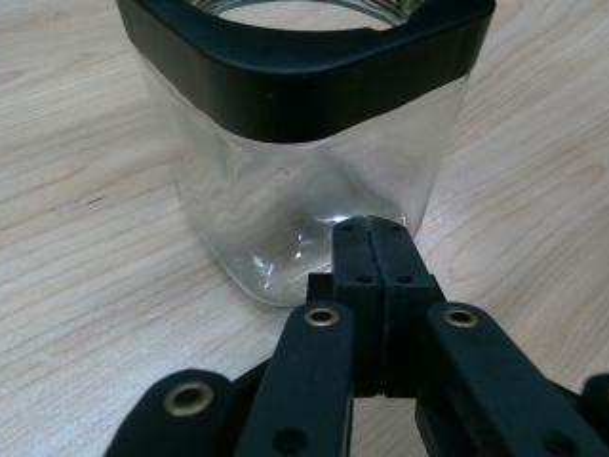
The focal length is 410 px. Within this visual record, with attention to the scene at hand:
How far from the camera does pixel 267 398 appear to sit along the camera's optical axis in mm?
54

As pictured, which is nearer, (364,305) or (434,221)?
(364,305)

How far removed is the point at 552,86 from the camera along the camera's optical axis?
22.7cm

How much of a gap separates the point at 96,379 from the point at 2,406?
0.075 feet

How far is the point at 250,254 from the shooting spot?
14.7cm

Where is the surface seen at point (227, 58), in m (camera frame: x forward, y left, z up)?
(0.070, 0.013, 0.029)

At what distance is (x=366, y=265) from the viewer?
86mm

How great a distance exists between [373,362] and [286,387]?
3.0 centimetres

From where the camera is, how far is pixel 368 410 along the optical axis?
0.111m

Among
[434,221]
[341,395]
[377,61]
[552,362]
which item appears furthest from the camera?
[434,221]

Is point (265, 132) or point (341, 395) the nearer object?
point (341, 395)

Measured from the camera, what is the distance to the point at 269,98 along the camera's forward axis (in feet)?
0.235

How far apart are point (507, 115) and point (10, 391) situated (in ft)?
0.757

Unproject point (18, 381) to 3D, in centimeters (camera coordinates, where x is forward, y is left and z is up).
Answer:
(11.7, 7.9, -4.2)

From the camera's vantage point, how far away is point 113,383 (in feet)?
0.382

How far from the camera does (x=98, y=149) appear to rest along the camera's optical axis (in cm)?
18.2

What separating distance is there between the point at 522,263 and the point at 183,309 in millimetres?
119
